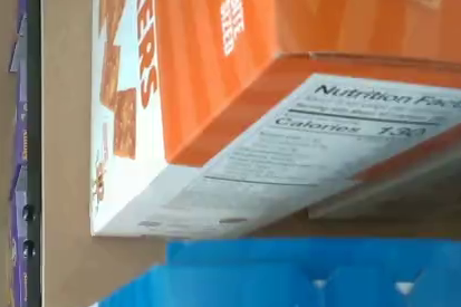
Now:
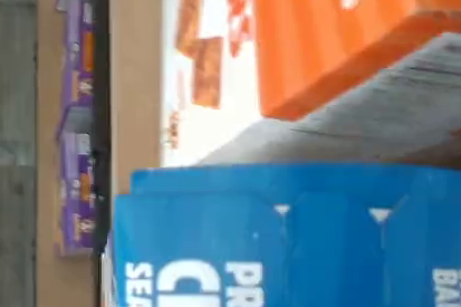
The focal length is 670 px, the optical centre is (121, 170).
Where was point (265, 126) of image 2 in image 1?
[173, 174]
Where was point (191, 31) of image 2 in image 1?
[112, 85]
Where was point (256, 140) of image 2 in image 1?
[169, 188]
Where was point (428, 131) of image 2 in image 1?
[329, 176]
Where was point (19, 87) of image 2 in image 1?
out of view
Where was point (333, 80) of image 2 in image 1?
[223, 125]
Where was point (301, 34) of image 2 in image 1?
[195, 81]
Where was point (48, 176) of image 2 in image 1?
[1, 237]
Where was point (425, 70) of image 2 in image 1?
[306, 114]
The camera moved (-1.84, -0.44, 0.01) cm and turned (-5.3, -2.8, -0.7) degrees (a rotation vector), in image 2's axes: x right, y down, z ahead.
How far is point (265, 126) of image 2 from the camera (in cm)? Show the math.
Same point in image 1: (173, 174)
Lens distortion: small
Without the rotation = (173, 174) rotated by (5.3, 2.8, 0.7) degrees = (207, 113)
Shift in x = 207 - 265 = -58 px
Pixels from centre = 207 - 121 = 86 px
Depth = (focal length × move right - pixels from centre × move ahead) / shift = (670 × (-1.84) - 86 × 0.01) / (-58) = (-1232.8 - 0.86) / (-58) = -1233.66 / (-58) = 21.3 cm
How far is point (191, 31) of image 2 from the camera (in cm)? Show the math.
Same point in image 1: (112, 85)
Lens distortion: small
Without the rotation = (112, 85) rotated by (5.3, 2.8, 0.7) degrees = (146, 21)
Shift in x = 146 - 191 = -45 px
Pixels from centre = 146 - 121 = 25 px
Depth = (focal length × move right - pixels from centre × move ahead) / shift = (670 × (-1.84) - 25 × 0.01) / (-45) = (-1232.8 - 0.25) / (-45) = -1233.05 / (-45) = 27.4 cm
